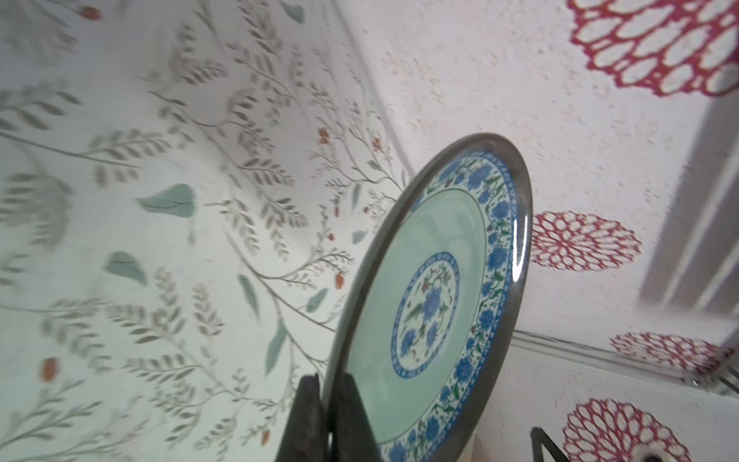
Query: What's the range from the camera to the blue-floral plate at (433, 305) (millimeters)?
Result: 160 millimeters
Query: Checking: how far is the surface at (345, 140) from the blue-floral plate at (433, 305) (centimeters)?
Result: 18.7 centimeters
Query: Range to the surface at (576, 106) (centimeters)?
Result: 33.8 centimeters
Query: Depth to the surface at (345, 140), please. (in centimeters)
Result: 29.7 centimeters
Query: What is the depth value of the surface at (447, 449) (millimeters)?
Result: 169 millimeters
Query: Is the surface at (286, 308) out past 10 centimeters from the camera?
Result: yes
